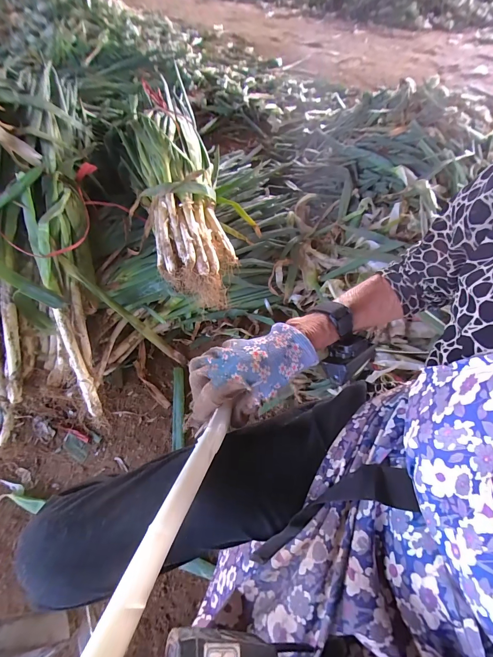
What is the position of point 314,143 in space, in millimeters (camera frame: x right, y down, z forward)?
(313, -854, 1366)

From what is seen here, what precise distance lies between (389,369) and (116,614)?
0.666m

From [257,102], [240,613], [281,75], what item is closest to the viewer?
[240,613]

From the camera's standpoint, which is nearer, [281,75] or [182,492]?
[182,492]

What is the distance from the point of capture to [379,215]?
966 mm

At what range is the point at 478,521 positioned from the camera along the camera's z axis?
0.177 metres

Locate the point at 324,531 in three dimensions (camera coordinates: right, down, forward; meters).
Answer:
(0.071, 0.185, 0.269)

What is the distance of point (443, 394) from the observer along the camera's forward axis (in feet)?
0.719

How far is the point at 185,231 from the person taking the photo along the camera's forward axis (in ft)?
2.394

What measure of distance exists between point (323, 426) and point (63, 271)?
2.270ft

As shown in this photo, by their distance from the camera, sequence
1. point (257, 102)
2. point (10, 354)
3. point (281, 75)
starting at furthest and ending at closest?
point (281, 75) → point (257, 102) → point (10, 354)

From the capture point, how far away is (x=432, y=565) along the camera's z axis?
8.41 inches

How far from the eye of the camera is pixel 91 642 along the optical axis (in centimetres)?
18.1

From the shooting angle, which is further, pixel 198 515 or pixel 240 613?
pixel 240 613

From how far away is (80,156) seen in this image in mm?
814

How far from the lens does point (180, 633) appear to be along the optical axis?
7.04 inches

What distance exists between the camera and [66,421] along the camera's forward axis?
759 mm

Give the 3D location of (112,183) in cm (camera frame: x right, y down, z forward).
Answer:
(-41.9, -45.4, 92.6)

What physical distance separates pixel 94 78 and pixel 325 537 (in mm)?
2766

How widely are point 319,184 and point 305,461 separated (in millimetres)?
1088

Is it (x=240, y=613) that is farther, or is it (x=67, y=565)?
(x=240, y=613)

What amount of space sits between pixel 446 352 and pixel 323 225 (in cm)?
90.8

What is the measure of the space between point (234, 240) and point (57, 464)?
749mm
